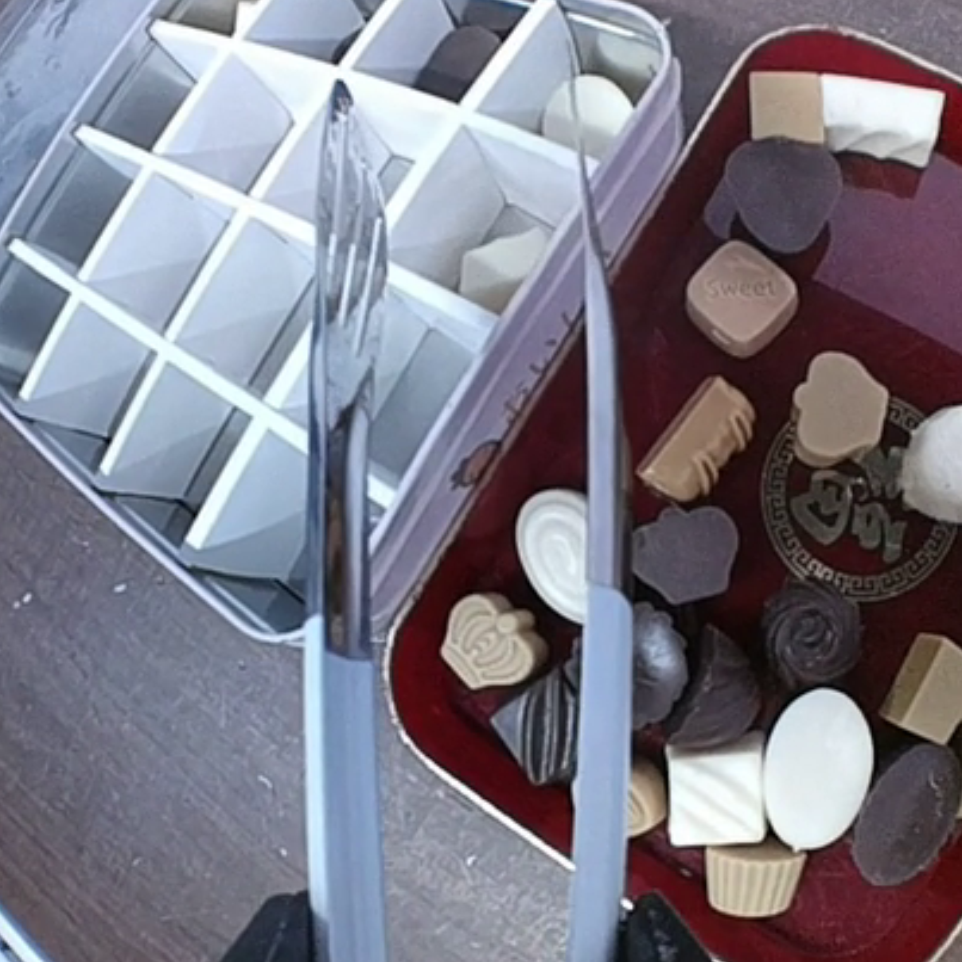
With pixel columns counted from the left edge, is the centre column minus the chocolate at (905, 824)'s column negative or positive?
negative

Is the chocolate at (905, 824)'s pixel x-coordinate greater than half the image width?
yes

